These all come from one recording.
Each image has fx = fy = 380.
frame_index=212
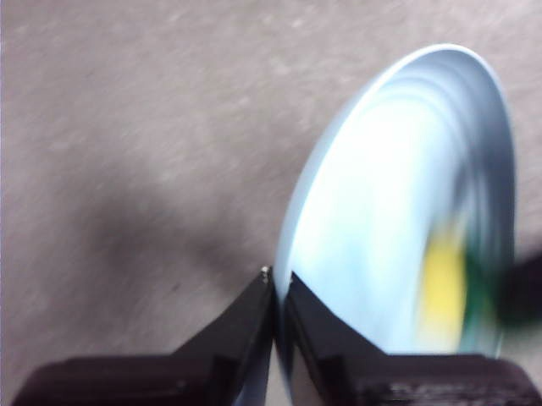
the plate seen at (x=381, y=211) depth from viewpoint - 168 mm
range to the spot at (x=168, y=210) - 344 mm
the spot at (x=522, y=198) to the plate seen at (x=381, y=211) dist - 394 mm
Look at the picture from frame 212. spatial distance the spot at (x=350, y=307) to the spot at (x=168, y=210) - 229 mm
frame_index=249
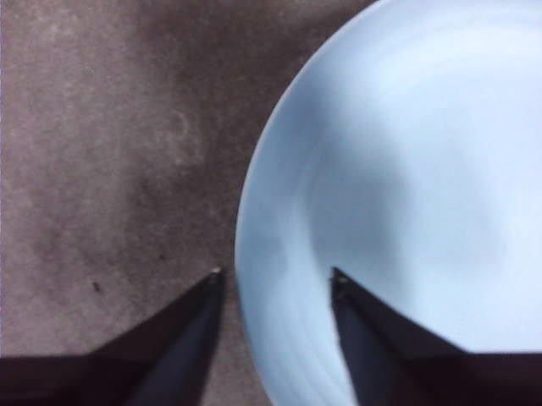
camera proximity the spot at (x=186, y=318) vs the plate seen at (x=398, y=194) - the spot at (x=186, y=318)
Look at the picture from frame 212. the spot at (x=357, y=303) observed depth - 160 mm
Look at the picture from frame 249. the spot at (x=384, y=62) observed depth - 149 mm
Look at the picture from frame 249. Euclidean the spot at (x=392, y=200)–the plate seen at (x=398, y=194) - 3 mm
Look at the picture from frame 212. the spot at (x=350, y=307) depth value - 156 mm
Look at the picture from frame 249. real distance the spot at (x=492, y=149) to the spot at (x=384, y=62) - 57 mm
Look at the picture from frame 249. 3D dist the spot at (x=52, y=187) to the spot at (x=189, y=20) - 93 mm
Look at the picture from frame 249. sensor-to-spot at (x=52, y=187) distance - 166 mm
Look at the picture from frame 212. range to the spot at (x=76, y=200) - 330 mm
